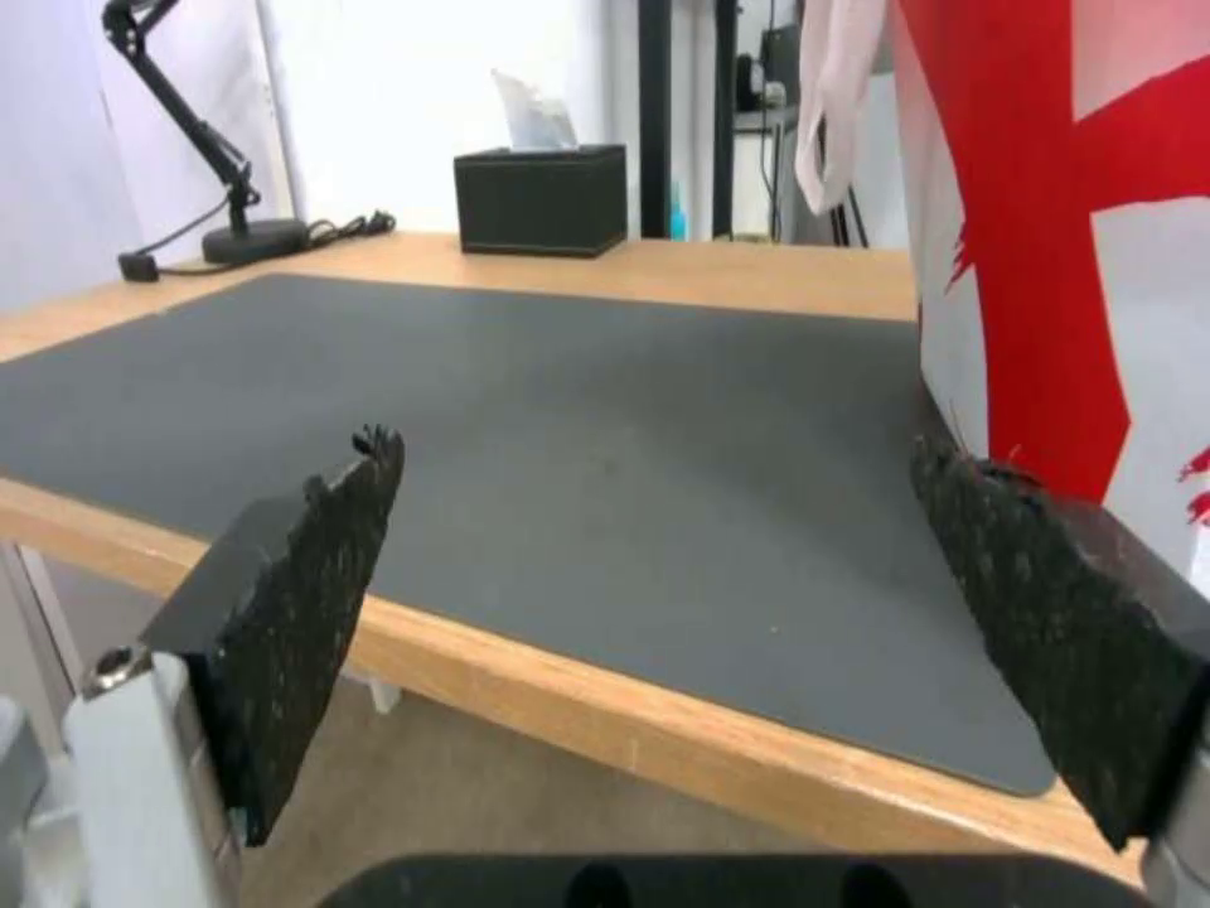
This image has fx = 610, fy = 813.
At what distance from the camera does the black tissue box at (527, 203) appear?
78.7 centimetres or so.
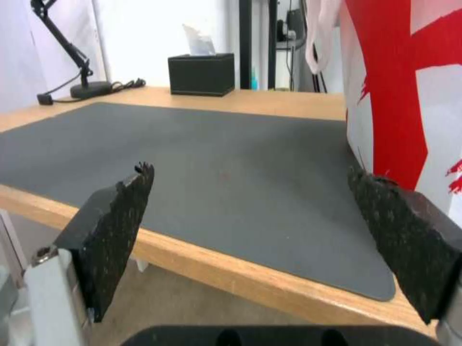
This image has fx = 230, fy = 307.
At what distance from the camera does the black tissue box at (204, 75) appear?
76.9 centimetres or so.
